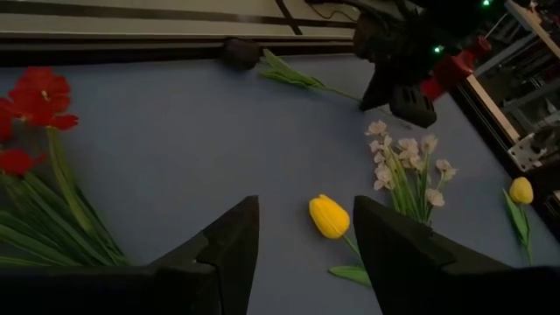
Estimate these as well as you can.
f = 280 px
**Question:** In the wrist camera, up or down from the end effector centerline, how far is the long leaf at x=354, y=274? Reply in plain English.
**Answer:** Around 15.7cm down, I think.

**Question:** Can you tell how far the yellow tulip at x=329, y=215 is from the camera? Reply in plain English.
**Answer:** 28.5cm from the camera.

**Question:** In the gripper's camera frame: up or down to point at the yellow tulip at x=329, y=215? Reply in plain English.
**Answer:** Down.

**Question:** Tell me how much farther the gripper must advance to line up with the long leaf at x=354, y=274. Reply in plain English.
**Answer:** Estimated 14.0cm.

**Question:** Estimate the distance between the fingertips and the red blossom at x=16, y=161. Reply in plain English.
**Answer:** That's about 22.0cm.

**Question:** distance left right from fingers to the long leaf at x=354, y=274? Reply in plain English.
**Answer:** From here, 6.5cm right.

**Question:** how much do we shift the wrist sideways to center the fingers on the yellow tulip at x=329, y=215
Reply in plain English.
**Answer:** Best guess: 3.7cm right.

